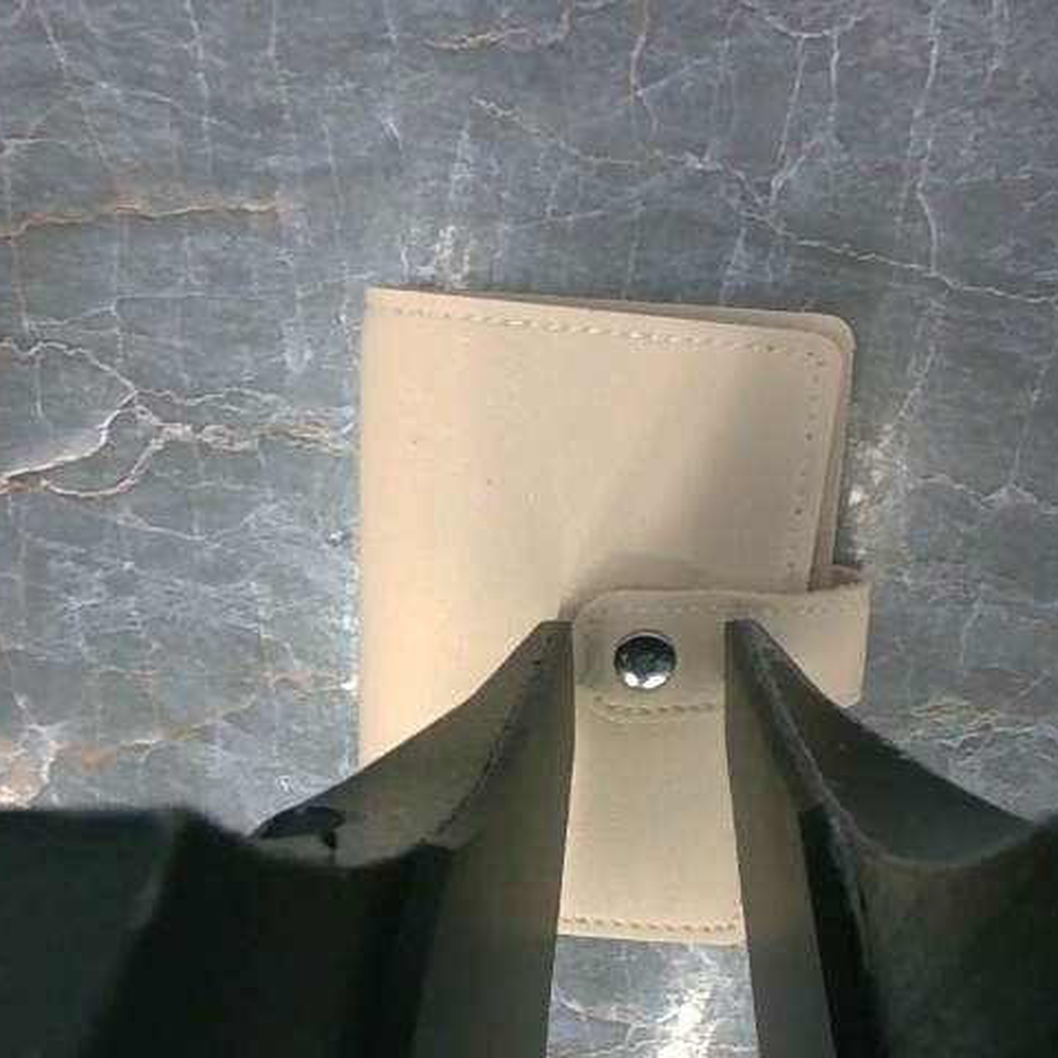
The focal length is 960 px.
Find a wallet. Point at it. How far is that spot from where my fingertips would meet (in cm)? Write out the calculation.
Where the fingertips would meet: at (651, 642), depth ≈ 14.9 cm
Wallet: at (602, 439), depth ≈ 15.4 cm
Forward = object depth - fingertip depth = 15.4 - 14.9 = 0.5 cm
Right of the fingertips ≈ -0.8 cm
Down from the fingertips ≈ -3.2 cm
Distance = √(forward² + right² + down²) = √(0.5² + (-0.8)² + (-3.2)²) = 3.3 cm
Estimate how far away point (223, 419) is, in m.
0.167
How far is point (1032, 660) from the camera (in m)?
0.164
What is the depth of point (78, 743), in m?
0.184
